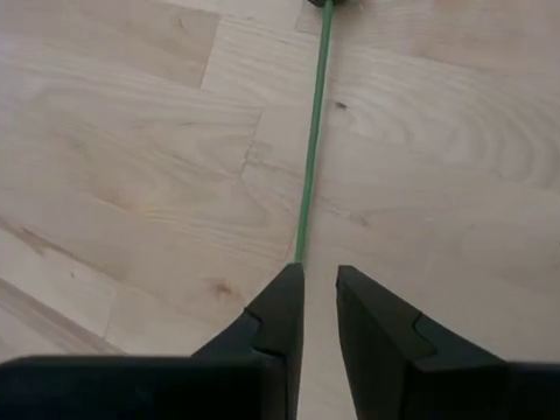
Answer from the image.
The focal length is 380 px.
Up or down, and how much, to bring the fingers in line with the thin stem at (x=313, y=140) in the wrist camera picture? Up 1.8 cm
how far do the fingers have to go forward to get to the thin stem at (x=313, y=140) 12.2 cm
